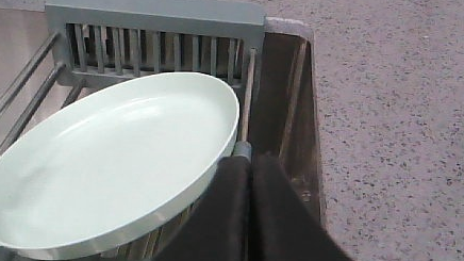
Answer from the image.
(1) Check whether the plate lies right of the TCP. Format: JSON
Solution: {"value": false}
